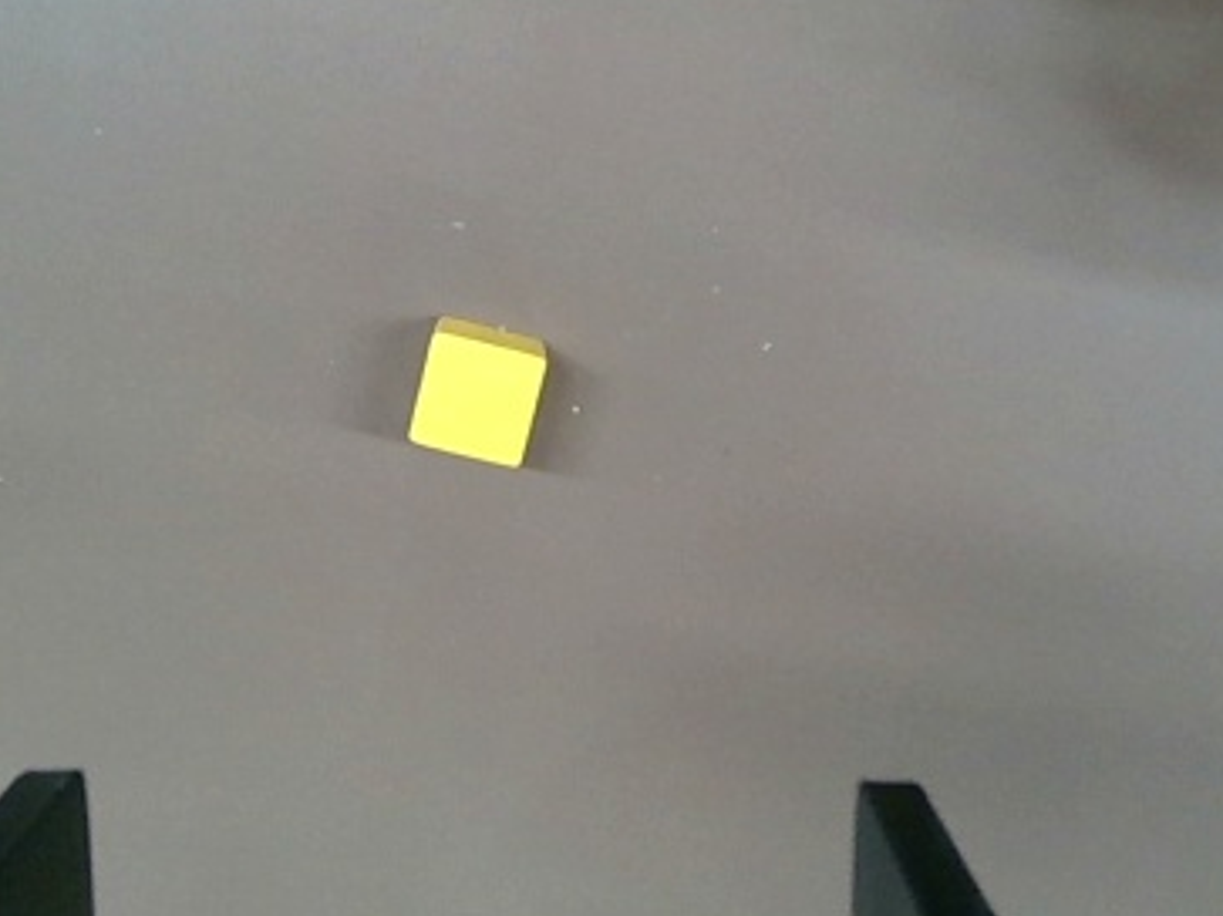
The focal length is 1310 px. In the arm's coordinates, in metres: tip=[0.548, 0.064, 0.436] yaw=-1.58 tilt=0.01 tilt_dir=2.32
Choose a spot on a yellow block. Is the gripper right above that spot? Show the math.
Yellow block: at (483, 375)
Spot straight below the gripper: (546, 362)
Offset right in the picture: about -0.026 m
Offset up in the picture: about -0.004 m
Picture right, in the arm's axes = (cos(yaw), sin(yaw)) = (cos(-1.58), sin(-1.58)) = (-0.009, -1.000)
Picture up, in the arm's axes = (-sin(yaw), cos(yaw)) = (1.000, -0.009)
Move = offset right * picture right + offset up * picture up = -0.026 * (-0.009, -1.000) + (-0.004) * (1.000, -0.009) = (-0.004, 0.026) m
Goal = tip + move = (0.548, 0.064) + (-0.004, 0.026) = (0.544, 0.090) m
Length of the move = sqrt((-0.004)^2 + 0.026^2) = 0.026 m
Lined up (within 0.02 m)? 0.026 >= 0.02, so no
